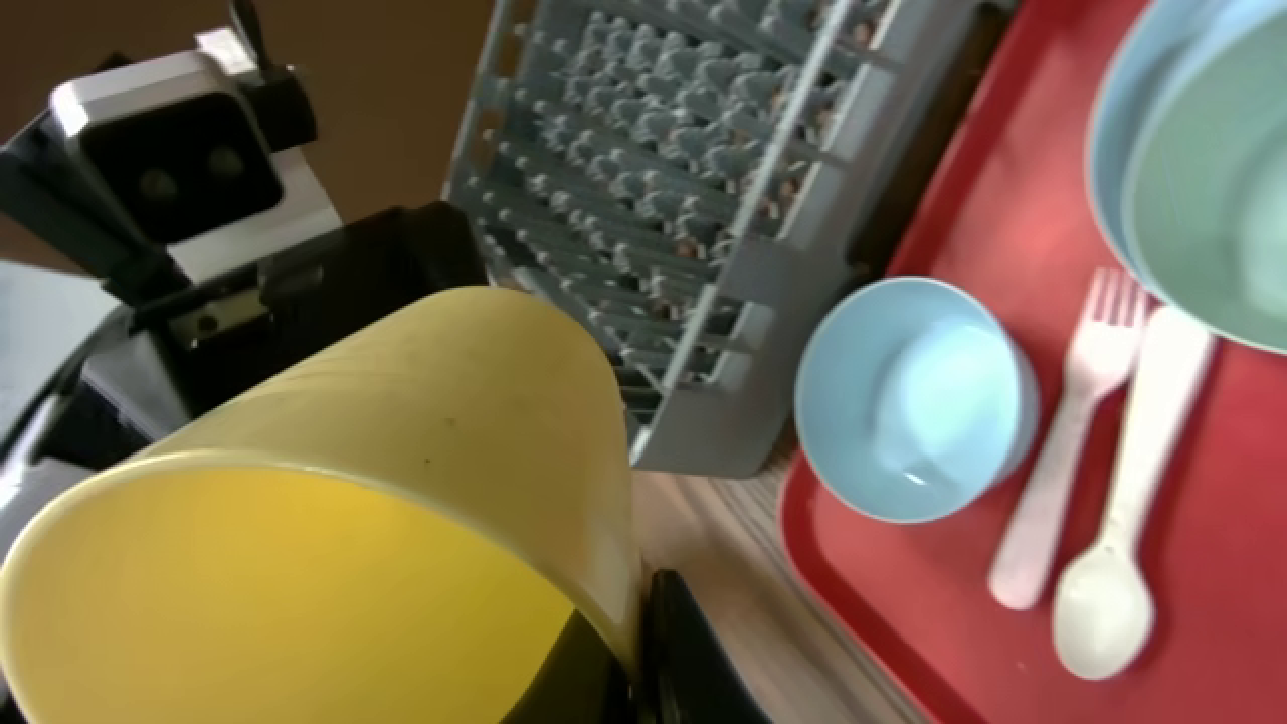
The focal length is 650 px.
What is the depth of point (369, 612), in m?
0.111
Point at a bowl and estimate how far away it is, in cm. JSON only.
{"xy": [913, 383], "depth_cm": 35.7}
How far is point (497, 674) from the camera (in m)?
0.107
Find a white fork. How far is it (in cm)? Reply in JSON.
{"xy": [1096, 365], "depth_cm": 28.1}
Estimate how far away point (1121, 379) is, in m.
0.273
